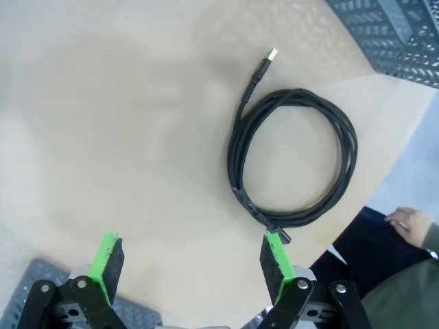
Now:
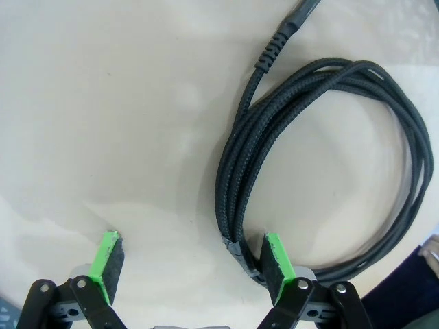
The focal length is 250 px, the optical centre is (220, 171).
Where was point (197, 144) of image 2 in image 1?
[215, 140]
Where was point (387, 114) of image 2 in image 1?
[318, 114]
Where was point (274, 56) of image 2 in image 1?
[250, 94]
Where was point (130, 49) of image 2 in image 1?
[179, 95]
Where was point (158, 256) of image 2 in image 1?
[195, 209]
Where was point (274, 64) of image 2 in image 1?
[250, 97]
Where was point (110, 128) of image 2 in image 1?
[170, 135]
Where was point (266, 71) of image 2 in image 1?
[246, 102]
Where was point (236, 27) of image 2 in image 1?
[230, 81]
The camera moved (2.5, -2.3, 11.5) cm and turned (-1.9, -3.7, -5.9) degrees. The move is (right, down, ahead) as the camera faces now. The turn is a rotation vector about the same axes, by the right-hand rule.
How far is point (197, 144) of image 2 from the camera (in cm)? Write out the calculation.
Same point in image 1: (215, 140)
Lens distortion: small
Corrected for the turn = (215, 140) rotated by (1.9, 3.7, 5.9) degrees = (235, 132)
Disparity in x = 235 − 197 = 38 px
Pixels from centre = 235 − 220 = 15 px
Depth = (focal length × move right − pixels from centre × move ahead) ÷ disparity = (250 × 2.5 − 15 × 11.5) ÷ 38 = (625 − 172.5) ÷ 38 = 452.5 ÷ 38 = 11.9 cm
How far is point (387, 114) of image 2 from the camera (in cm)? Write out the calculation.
Same point in image 1: (318, 114)
Lens distortion: too large to triangulate
Depth ≈ 12.7 cm
